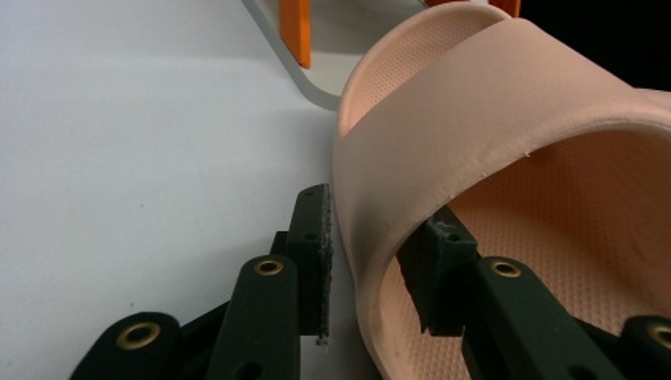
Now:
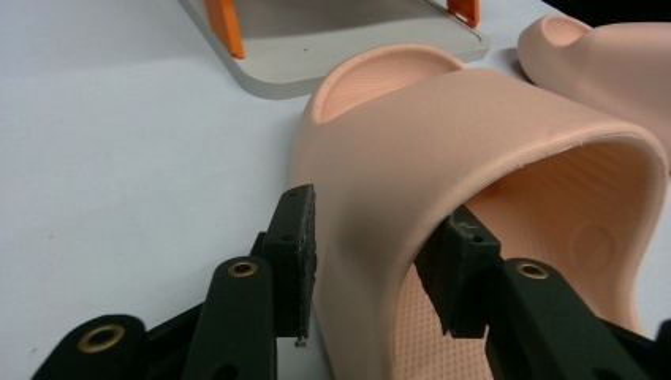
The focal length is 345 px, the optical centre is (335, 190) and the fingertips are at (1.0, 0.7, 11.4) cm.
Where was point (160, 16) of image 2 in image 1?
[230, 18]
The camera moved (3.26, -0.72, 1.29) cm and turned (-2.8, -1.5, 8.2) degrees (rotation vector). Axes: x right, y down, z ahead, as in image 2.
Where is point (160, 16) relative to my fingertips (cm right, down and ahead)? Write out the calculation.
In image 1: (230, 18)
Lens distortion: small
Without the rotation = (230, 18) rotated by (2.8, 1.5, -8.2) degrees = (212, 15)
Shift in x = 212 - 160 = 52 px
Pixels from centre = 212 - 335 = -123 px
Depth = (focal length * move right - pixels from centre * move ahead) / shift = (345 * 3.26 - (-123) * 1.29) / 52 = (1124.7 - (-158.67)) / 52 = 1283.37 / 52 = 24.7 cm
Right of the camera ≈ -12.7 cm
Down from the camera ≈ -12.6 cm
Offset = (right, down, depth) - fingertips = (-12.7, -12.6, 24.7) - (1.0, 0.7, 11.4) = (-13.7, -13.3, 13.3) cm
Is that point where the fingertips would close? no
